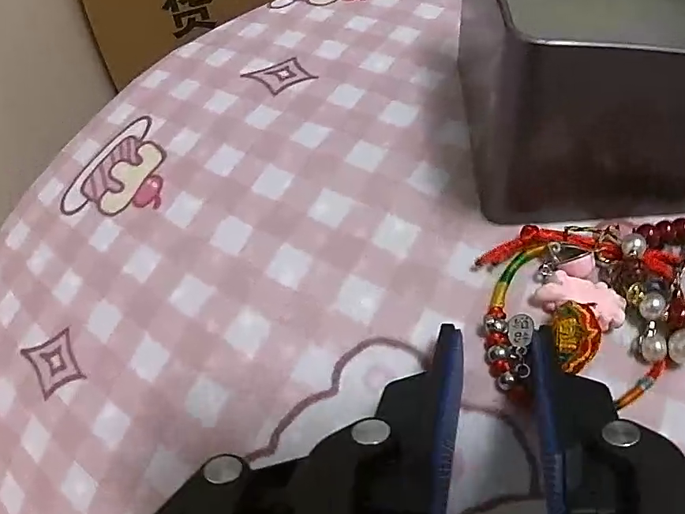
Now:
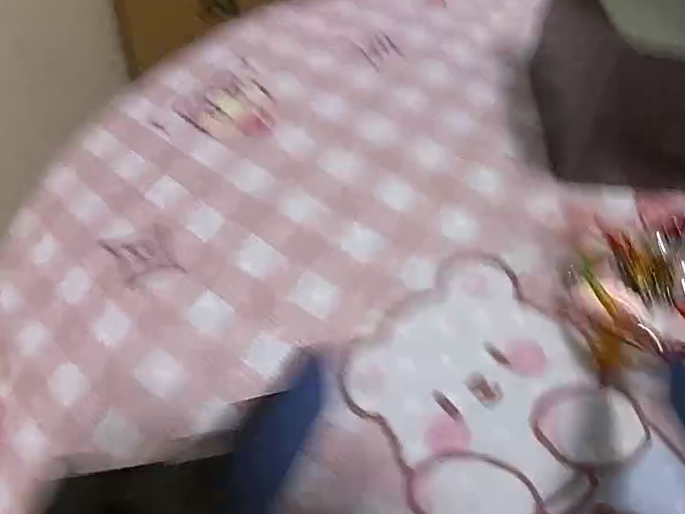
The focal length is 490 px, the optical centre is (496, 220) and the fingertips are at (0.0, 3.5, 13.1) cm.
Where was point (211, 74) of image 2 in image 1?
[114, 139]
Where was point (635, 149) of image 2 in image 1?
[585, 165]
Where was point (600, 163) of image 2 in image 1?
[535, 189]
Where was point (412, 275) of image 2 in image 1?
[309, 370]
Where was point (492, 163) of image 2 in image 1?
[405, 207]
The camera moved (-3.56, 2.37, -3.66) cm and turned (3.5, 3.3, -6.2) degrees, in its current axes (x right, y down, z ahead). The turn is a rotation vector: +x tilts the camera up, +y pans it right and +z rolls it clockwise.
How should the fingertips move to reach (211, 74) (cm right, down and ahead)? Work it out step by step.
In image 1: (114, 139)
Lens distortion: too large to triangulate
Depth by eye: about 18.5 cm
Right of the camera: about -12.8 cm
Down from the camera: about -6.5 cm
From the fingertips = (right, down, depth) - fingertips = (-12.8, -6.5, 18.5) - (0.0, 3.5, 13.1) = (-12.8, -10.0, 5.4) cm
Between the fingers? no
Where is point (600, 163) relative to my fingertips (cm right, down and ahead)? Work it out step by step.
In image 1: (535, 189)
Lens distortion: small
Corrected for the turn = (535, 189) rotated by (-3.5, -3.3, 6.2) degrees = (508, 222)
Disparity in x = 508 - 600 = -92 px
Pixels from centre = 508 - 496 = 12 px
Depth = (focal length * move right - pixels from centre * move ahead) / disparity = (490 * (-3.56) - 12 * (-3.66)) / (-92) = (-1744.4 - (-43.92)) / (-92) = -1700.48 / (-92) = 18.5 cm
Right of the camera = (x - centre x) * depth / focal length = (600 - 496) * 18.5 / 490 = 3.9 cm
Down from the camera = (y - centre y) * depth / focal length = (163 - 220) * 18.5 / 490 = -2.2 cm
From the fingertips = (right, down, depth) - fingertips = (3.9, -2.2, 18.5) - (0.0, 3.5, 13.1) = (3.9, -5.7, 5.4) cm
Between the fingers? no
